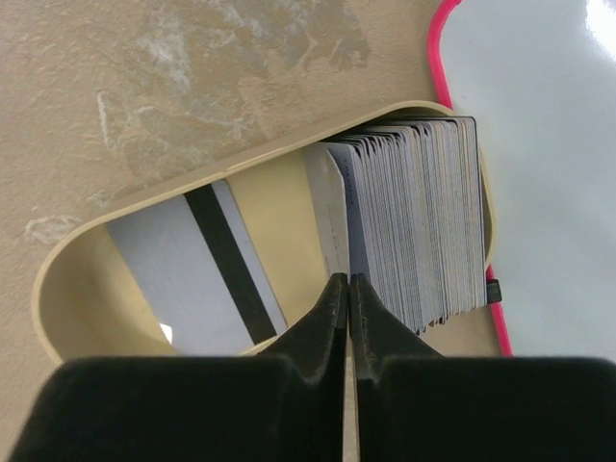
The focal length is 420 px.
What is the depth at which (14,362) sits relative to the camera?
0.198 meters

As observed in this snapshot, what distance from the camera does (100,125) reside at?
0.182 metres

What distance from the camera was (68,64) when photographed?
174mm

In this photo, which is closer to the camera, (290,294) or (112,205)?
(112,205)

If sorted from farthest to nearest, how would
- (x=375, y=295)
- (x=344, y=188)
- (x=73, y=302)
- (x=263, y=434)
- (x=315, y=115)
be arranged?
(x=315, y=115)
(x=73, y=302)
(x=344, y=188)
(x=375, y=295)
(x=263, y=434)

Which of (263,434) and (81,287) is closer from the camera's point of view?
(263,434)

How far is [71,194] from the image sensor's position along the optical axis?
18.6 cm

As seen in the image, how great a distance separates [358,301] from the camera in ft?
0.360

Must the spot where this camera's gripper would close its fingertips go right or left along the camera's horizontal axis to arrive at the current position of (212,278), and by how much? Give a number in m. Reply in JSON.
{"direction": "left", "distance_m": 0.060}

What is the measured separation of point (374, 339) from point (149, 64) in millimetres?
153

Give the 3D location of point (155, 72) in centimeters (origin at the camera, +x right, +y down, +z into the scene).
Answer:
(-6.2, -6.6, 18.1)

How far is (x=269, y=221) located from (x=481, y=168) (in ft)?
0.334

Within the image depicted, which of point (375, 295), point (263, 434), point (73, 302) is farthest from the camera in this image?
point (73, 302)

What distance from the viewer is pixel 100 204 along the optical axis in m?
0.190

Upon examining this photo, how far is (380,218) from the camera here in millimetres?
160

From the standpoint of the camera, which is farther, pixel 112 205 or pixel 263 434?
pixel 112 205

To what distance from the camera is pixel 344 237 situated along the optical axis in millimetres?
168

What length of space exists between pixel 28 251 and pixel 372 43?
178 millimetres

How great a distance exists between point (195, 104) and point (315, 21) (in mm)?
65

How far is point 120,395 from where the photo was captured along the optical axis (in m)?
0.034

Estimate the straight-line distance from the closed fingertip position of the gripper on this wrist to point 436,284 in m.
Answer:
0.047

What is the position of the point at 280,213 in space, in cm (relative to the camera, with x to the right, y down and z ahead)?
(-1.3, -0.9, 20.5)

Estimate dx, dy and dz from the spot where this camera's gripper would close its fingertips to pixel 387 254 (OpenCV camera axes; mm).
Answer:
(17, -8, 16)

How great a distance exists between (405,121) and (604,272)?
0.416ft

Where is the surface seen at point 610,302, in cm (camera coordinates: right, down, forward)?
(15.4, 3.6, 19.5)

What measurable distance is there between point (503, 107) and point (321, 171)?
0.089 m

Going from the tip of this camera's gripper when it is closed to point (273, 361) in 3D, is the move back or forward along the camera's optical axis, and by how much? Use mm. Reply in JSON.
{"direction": "back", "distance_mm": 114}
